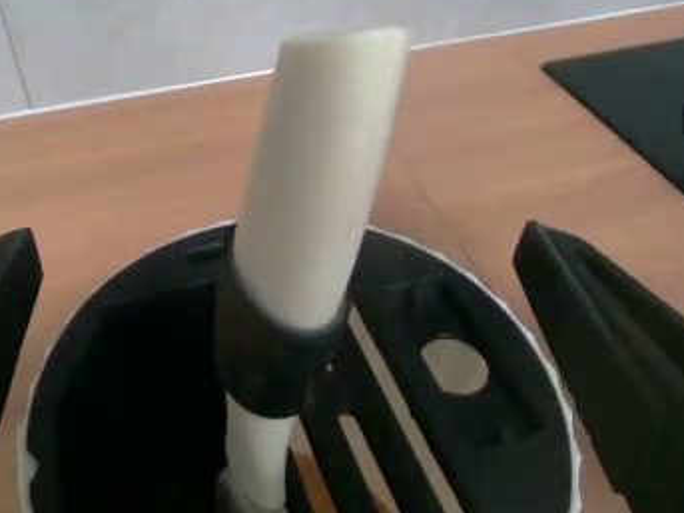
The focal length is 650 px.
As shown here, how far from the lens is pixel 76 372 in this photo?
0.589ft

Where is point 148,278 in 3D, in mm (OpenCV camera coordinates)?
(-63, 7, 207)

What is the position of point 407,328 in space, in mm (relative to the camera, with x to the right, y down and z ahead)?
(19, 22, 204)

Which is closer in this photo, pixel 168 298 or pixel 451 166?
pixel 168 298

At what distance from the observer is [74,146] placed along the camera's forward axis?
59.2 cm

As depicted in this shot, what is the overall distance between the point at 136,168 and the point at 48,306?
0.18m

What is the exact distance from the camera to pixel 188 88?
2.205 ft

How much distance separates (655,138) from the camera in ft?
1.90

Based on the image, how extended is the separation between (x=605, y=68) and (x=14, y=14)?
55.6 centimetres

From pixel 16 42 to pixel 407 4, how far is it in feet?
1.30

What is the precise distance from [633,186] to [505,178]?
0.09 meters

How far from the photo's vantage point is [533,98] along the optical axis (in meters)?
0.65

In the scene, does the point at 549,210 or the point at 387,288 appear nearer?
the point at 387,288

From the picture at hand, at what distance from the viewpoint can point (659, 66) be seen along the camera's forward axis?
26.32 inches

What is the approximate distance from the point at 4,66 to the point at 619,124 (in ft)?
1.84

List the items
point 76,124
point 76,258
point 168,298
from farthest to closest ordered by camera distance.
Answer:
point 76,124 → point 76,258 → point 168,298

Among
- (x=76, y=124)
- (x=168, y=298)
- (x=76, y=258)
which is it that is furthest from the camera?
(x=76, y=124)

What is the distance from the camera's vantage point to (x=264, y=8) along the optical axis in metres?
0.66

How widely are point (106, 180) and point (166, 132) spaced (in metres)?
0.09

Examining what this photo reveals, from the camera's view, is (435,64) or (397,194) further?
(435,64)

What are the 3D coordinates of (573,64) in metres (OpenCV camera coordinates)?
(0.220, -0.185, 0.684)

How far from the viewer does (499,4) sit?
29.32 inches

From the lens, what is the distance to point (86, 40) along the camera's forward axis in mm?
610
